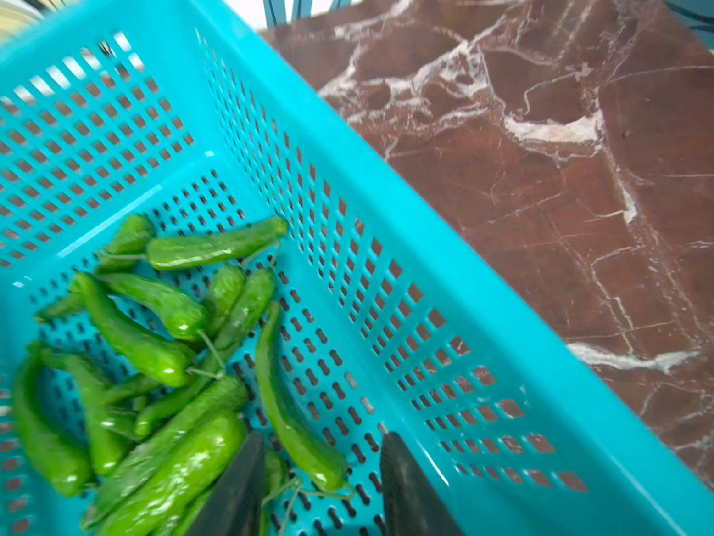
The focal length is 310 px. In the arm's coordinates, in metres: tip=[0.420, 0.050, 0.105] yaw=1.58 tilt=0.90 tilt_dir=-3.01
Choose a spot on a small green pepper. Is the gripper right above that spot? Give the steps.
Small green pepper: at (203, 454)
Spot straight below the gripper: (343, 437)
Gap right in the image: about -0.067 m
Gap up in the image: about -0.007 m
Image right, in the arm's axes = (cos(yaw), sin(yaw)) = (cos(1.58), sin(1.58)) = (-0.009, 1.000)
Image up, in the arm's axes = (-sin(yaw), cos(yaw)) = (-1.000, -0.009)
Move = gap right * image right + gap up * image up = -0.067 * (-0.009, 1.000) + (-0.007) * (-1.000, -0.009) = (0.008, -0.067) m
Goal = tip + move = (0.420, 0.050) + (0.008, -0.067) = (0.428, -0.017) m
Distance to move = sqrt(0.008^2 + (-0.067)^2) = 0.067 m
Lined up (within 0.02 m)? 0.067 >= 0.02, so no
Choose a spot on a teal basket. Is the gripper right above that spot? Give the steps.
Teal basket: at (139, 108)
Spot straight below the gripper: (343, 437)
Gap right in the image: about -0.140 m
Gap up in the image: about 0.198 m
Image right, in the arm's axes = (cos(yaw), sin(yaw)) = (cos(1.58), sin(1.58)) = (-0.009, 1.000)
Image up, in the arm's axes = (-sin(yaw), cos(yaw)) = (-1.000, -0.009)
Move = gap right * image right + gap up * image up = -0.140 * (-0.009, 1.000) + 0.198 * (-1.000, -0.009) = (-0.197, -0.142) m
Goal = tip + move = (0.420, 0.050) + (-0.197, -0.142) = (0.223, -0.092) m
Distance to move = sqrt((-0.197)^2 + (-0.142)^2) = 0.243 m
Lined up (within 0.02 m)? 0.243 >= 0.02, so no
